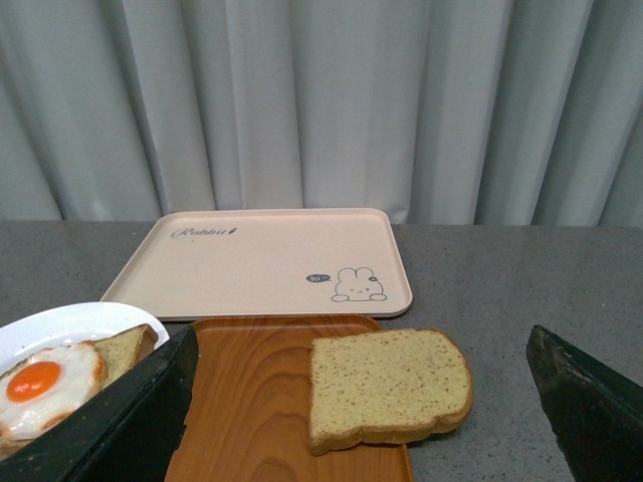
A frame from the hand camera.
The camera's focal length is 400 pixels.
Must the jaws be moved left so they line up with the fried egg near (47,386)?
Yes.

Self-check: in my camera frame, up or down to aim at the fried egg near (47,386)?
down

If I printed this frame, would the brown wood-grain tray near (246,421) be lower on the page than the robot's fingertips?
Yes.

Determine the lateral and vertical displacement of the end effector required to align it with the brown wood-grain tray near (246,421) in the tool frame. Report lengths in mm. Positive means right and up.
(-75, -238)

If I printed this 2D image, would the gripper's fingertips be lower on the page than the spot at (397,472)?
No.

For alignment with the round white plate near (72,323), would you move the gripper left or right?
left

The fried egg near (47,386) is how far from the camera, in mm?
324

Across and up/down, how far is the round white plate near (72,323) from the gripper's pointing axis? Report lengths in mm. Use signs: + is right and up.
(-279, -219)

